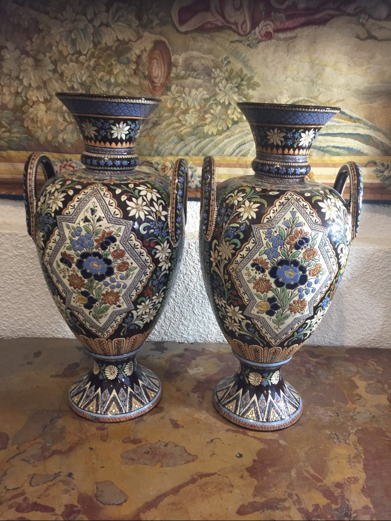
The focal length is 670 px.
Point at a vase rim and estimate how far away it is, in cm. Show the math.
Position in the image: (107, 97)
Edge pixels: (55, 94), (161, 100)
Size in the image = sqrt((161 - 55)**2 + (100 - 94)**2) = 106 px
True size ~ 13.5 cm
Depth = focal length * true size / size in the image = 670 * 13.5 / 106 = 85.3 cm
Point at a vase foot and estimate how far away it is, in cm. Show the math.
Position in the image: (115, 390)
Edge pixels: (68, 398), (160, 383)
Size in the image = sqrt((160 - 68)**2 + (398 - 383)**2) = 93 px
True size ~ 13.7 cm
Depth = focal length * true size / size in the image = 670 * 13.7 / 93 = 98.7 cm
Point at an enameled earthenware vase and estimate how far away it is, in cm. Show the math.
Position in the image: (107, 249)
Edge pixels: (102, 96), (115, 419)
Size in the image = sqrt((115 - 102)**2 + (419 - 96)**2) = 323 px
True size ~ 43.3 cm
Depth = focal length * true size / size in the image = 670 * 43.3 / 323 = 89.8 cm
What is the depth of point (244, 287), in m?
0.88
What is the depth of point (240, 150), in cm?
109.1
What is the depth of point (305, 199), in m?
0.86
